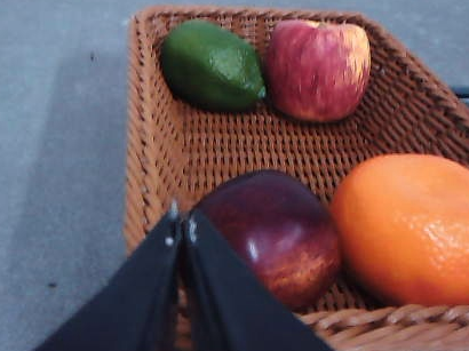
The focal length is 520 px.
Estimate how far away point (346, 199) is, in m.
0.24
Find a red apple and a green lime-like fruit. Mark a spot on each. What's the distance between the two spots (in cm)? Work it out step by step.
Red apple: pixel (316, 62), depth ≈ 33.6 cm
Green lime-like fruit: pixel (212, 69), depth ≈ 35.1 cm
Difference across the image ≈ 6.7 cm
Depth difference = 35.1 - 33.6 = 1.5 cm
Distance = √(difference across the image² + depth difference²) = √(6.7² + 1.5²) = 6.9 cm
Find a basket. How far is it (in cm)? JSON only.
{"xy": [184, 149], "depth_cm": 33.9}
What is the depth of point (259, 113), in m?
0.38
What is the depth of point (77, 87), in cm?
41.8
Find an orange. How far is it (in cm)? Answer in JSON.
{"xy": [426, 228], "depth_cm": 21.1}
